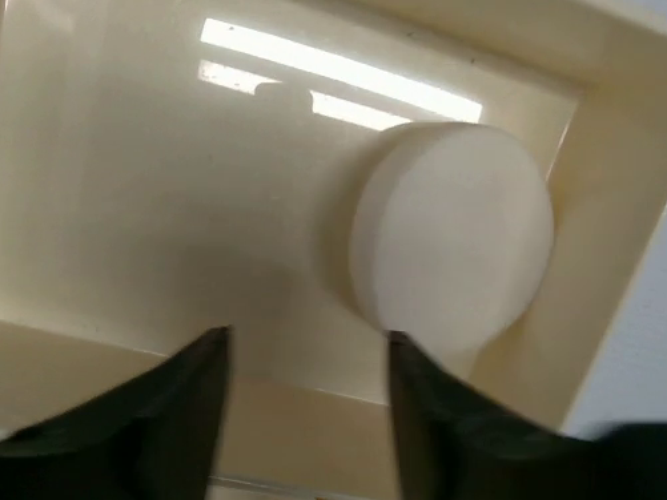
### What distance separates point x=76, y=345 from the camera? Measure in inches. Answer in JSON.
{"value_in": 8.3}

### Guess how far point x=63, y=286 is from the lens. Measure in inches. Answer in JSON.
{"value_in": 8.3}

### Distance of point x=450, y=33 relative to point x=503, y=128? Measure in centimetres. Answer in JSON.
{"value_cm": 4.3}

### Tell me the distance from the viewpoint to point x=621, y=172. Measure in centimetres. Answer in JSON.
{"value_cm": 18.2}

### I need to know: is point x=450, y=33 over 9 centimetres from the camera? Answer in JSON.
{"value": true}

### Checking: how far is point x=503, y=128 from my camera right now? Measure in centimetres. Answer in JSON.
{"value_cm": 21.4}

